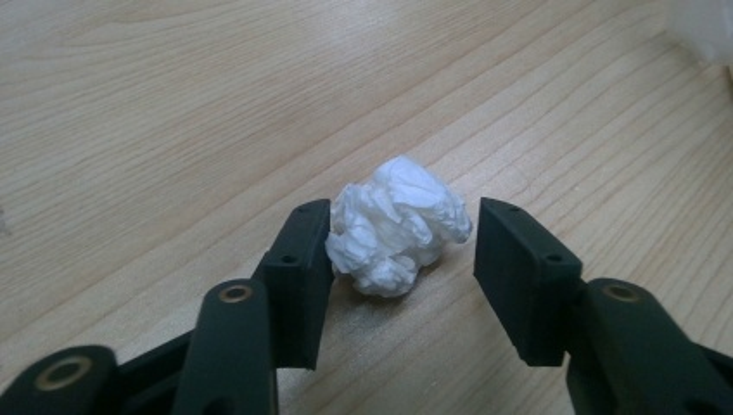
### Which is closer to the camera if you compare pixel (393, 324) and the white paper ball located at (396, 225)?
the white paper ball located at (396, 225)

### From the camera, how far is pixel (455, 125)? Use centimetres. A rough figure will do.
around 14 cm

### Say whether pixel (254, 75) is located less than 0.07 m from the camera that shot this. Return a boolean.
false

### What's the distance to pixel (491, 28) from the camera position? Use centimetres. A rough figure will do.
around 16 cm

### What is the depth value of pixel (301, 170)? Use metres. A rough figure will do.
around 0.13 m

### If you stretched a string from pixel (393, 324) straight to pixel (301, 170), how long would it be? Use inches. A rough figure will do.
around 2 in

